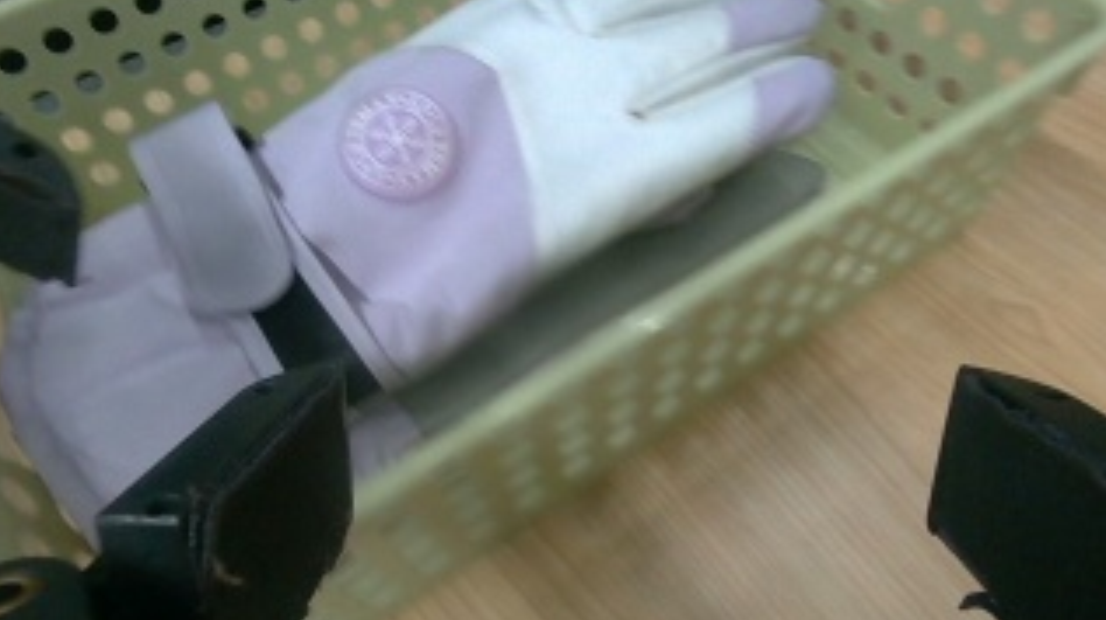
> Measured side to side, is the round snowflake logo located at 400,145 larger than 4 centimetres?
No.
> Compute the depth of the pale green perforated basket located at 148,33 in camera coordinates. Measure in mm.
242
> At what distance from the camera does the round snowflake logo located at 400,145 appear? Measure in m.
0.19
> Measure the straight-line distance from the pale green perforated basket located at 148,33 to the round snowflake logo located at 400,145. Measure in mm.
117
